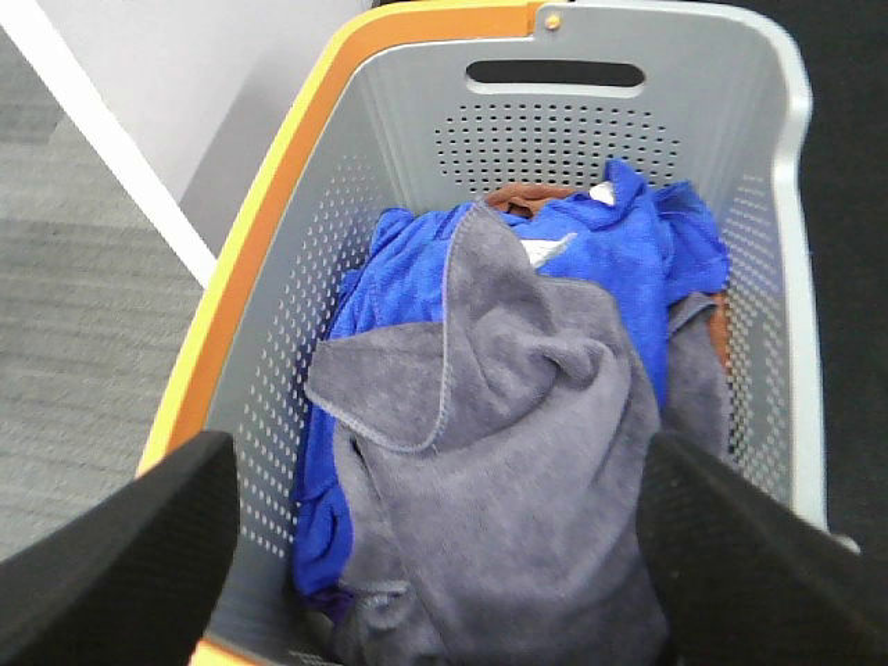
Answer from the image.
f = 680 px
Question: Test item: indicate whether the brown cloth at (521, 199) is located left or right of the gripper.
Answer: right

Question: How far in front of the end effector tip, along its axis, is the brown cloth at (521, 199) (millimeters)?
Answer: 409

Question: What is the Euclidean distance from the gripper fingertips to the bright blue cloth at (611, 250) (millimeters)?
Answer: 360

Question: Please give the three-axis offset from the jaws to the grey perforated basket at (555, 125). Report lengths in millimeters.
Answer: 85 right / 18 up / 387 forward

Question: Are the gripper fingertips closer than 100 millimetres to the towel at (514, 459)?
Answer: No.

